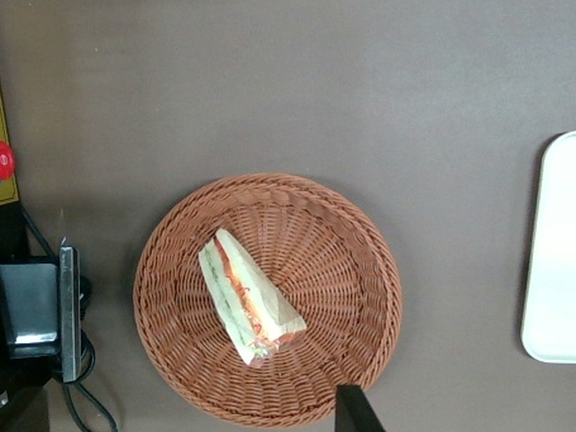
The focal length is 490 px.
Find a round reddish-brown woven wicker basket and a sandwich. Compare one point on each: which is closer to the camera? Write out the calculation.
Round reddish-brown woven wicker basket: at (317, 246), depth ≈ 55.6 cm
Sandwich: at (257, 316), depth ≈ 47.4 cm
Compare the depths: 47.4 < 55.6
Answer: sandwich
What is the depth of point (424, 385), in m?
0.598
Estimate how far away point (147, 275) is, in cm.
54.1
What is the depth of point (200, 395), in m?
0.570
